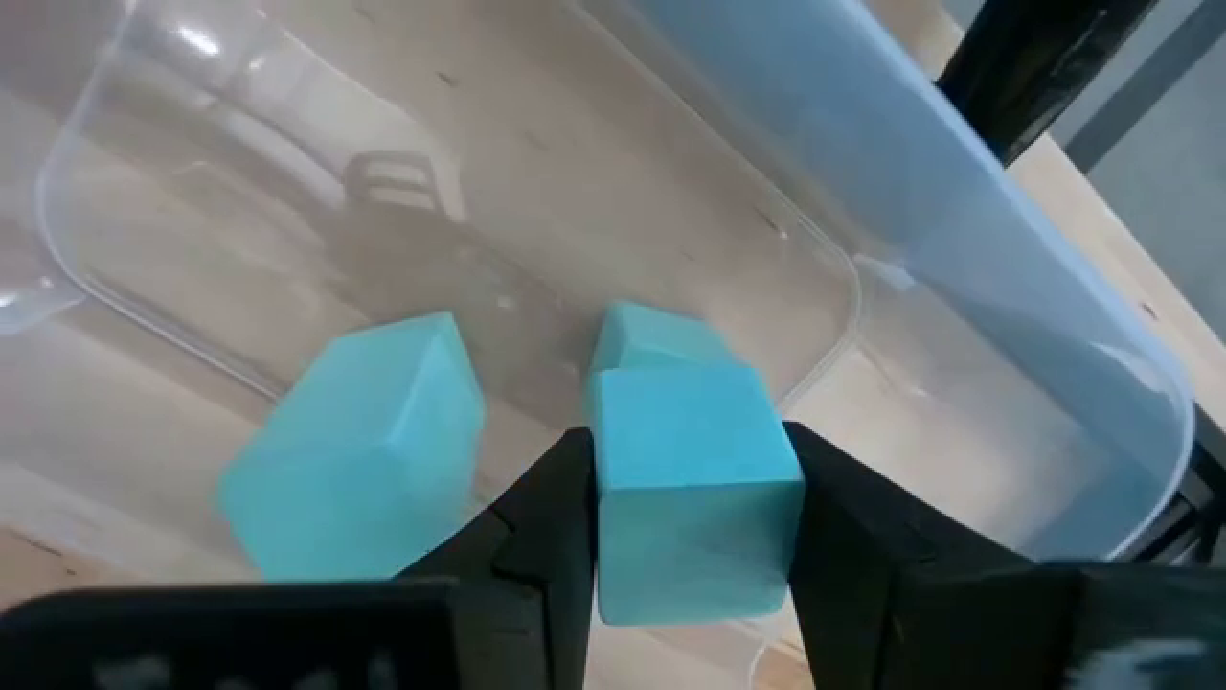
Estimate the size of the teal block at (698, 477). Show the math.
Physical size ~ 4.2 cm
Edges: (695, 364), (703, 621)
Size in the image = sqrt((703 - 695)**2 + (621 - 364)**2) = 257 px
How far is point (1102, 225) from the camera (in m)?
0.169
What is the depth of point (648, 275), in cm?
16.1
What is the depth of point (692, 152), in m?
0.150
